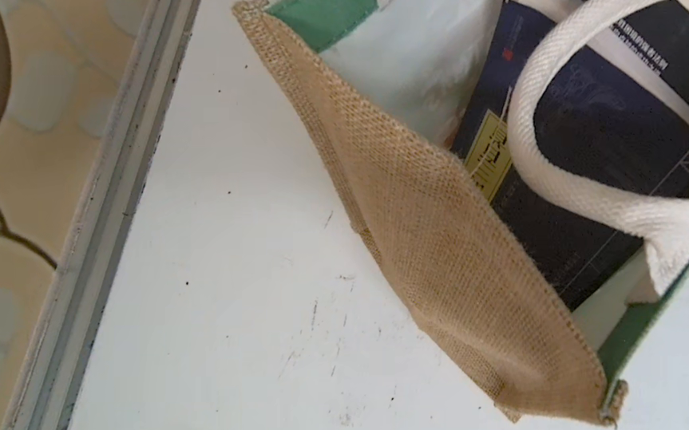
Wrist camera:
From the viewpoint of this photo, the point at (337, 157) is 0.25 meters away.
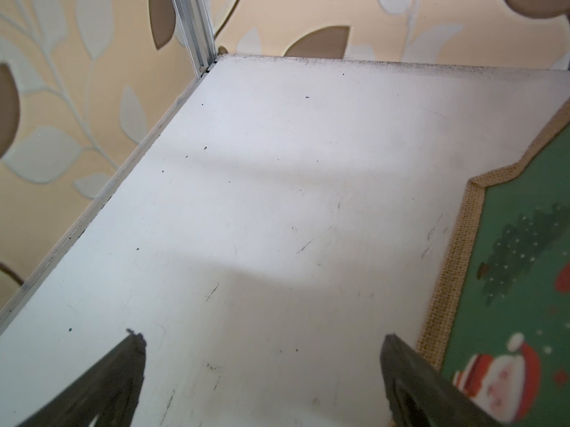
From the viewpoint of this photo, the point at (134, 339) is 0.08 meters away.
